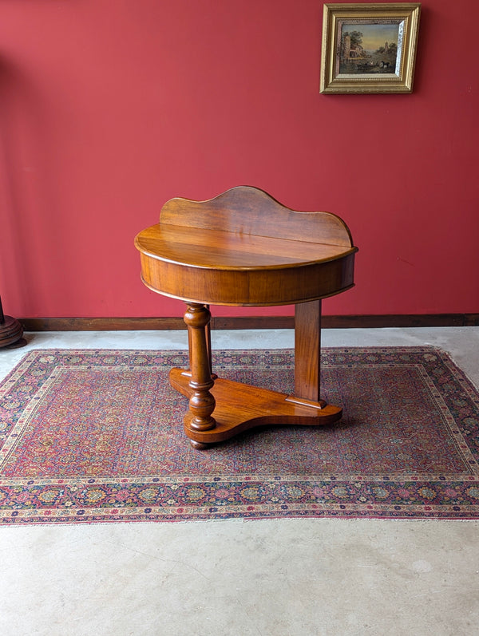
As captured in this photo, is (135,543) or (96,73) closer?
(135,543)

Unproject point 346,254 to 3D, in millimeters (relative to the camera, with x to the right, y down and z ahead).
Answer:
(477, -286, 2820)

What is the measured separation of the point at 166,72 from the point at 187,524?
2922 mm

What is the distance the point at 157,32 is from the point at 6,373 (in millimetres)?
2416

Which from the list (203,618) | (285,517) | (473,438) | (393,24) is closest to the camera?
(203,618)

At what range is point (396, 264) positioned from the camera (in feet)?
15.0

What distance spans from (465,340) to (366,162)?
1.44m

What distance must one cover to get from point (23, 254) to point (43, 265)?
16 cm

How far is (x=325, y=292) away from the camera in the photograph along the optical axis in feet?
9.13

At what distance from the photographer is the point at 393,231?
4492mm

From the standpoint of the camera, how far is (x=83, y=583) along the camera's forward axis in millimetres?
2383

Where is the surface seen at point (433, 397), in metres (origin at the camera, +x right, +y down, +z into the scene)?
(1.14, 0.47, 3.71)

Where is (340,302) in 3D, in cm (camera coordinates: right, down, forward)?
(75, -12, 468)

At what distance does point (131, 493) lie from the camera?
290 cm

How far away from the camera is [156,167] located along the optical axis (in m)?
4.38

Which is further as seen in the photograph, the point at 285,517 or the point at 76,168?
the point at 76,168

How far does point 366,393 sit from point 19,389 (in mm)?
2100

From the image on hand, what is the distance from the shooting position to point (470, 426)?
3.40 meters

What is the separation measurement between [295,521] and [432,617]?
2.21ft

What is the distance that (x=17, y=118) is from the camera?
427cm

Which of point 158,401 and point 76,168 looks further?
point 76,168

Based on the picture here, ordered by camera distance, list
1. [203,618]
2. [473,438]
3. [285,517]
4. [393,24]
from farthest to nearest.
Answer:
[393,24]
[473,438]
[285,517]
[203,618]

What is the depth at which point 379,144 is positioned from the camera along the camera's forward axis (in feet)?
14.2
